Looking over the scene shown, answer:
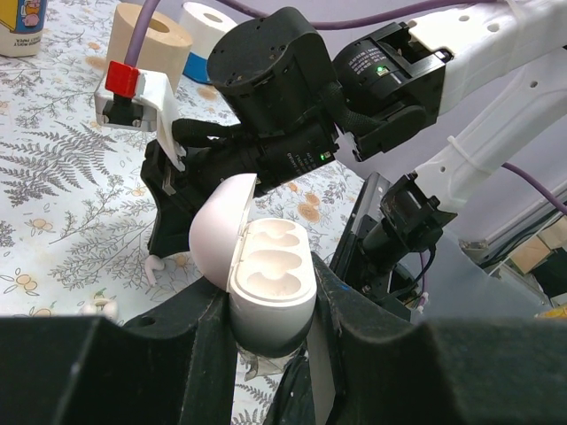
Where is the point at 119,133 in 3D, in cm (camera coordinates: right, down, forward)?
(-20.8, -10.9, 45.8)

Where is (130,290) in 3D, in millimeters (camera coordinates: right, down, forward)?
(-134, 69, 319)

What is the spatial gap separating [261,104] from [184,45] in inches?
13.42

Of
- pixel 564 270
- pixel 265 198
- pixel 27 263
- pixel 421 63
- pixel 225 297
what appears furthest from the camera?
pixel 564 270

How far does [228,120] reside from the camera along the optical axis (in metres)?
0.621

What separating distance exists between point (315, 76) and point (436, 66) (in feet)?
0.291

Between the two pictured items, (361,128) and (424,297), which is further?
(424,297)

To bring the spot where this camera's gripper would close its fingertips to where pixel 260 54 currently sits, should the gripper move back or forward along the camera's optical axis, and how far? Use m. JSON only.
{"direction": "forward", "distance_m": 0.053}

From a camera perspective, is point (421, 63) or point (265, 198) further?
point (265, 198)

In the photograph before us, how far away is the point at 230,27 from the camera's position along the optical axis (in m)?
0.641

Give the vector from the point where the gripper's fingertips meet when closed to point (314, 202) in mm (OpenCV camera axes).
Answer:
(65, -40, 429)

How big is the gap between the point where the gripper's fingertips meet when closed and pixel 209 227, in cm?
5.4

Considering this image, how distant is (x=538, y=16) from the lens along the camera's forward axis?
0.251m

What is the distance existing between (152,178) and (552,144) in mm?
711

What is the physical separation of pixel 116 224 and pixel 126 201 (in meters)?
0.037

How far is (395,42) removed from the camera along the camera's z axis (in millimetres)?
263

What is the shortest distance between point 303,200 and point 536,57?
34.5cm

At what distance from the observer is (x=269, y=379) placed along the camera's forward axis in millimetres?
326

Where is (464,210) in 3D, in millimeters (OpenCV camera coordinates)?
(405, -12, 744)

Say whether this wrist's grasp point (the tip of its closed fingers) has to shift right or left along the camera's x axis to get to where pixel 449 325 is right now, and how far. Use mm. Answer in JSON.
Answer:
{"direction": "right", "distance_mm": 19}

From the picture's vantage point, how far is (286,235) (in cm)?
11.4

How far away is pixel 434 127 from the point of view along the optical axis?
69.0 cm

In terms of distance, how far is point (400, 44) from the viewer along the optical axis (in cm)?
26.1

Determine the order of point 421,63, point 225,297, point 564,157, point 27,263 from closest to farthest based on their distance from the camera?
point 225,297 → point 421,63 → point 27,263 → point 564,157

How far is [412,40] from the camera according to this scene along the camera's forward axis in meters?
0.257

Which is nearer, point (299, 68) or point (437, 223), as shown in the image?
point (299, 68)

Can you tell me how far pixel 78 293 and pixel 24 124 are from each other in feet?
0.744
